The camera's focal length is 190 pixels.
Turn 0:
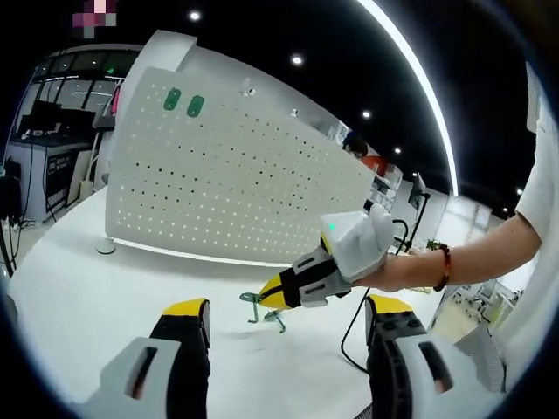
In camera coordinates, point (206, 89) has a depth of 1 foot.
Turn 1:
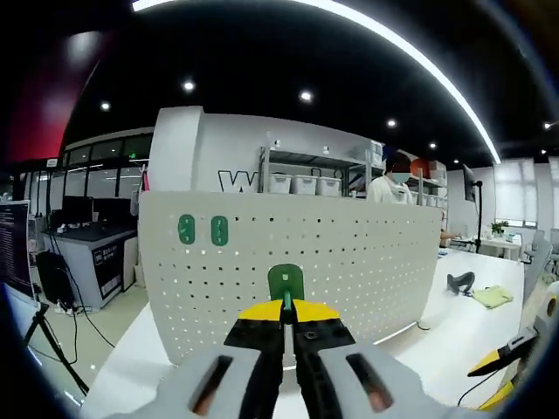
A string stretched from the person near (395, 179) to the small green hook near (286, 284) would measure 5 feet.
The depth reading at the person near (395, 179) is 5 feet.
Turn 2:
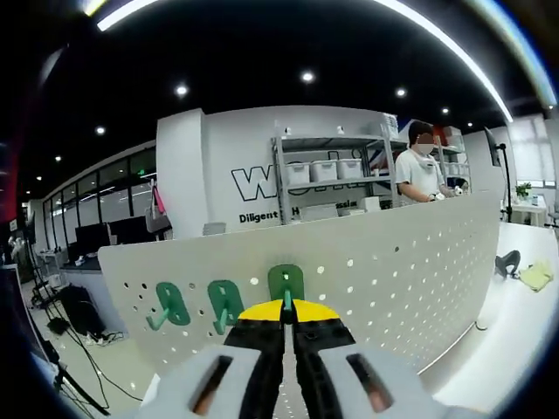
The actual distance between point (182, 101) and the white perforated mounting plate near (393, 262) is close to 10 feet.
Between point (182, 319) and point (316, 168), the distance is 7 feet.
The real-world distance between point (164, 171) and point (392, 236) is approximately 9 feet.
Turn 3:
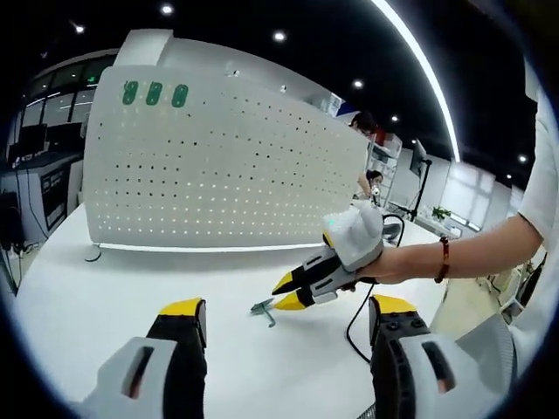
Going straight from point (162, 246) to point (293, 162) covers 1 foot.
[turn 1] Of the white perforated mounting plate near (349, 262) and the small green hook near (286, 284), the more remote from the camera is the white perforated mounting plate.
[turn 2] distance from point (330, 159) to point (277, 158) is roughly 3 feet
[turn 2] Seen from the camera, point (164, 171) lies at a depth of 7 feet.
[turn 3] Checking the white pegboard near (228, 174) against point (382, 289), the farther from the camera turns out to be point (382, 289).
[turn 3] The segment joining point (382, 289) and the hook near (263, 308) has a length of 1 foot.
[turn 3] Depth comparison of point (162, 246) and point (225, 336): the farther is point (162, 246).
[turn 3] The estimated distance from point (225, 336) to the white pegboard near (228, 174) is 1 foot.
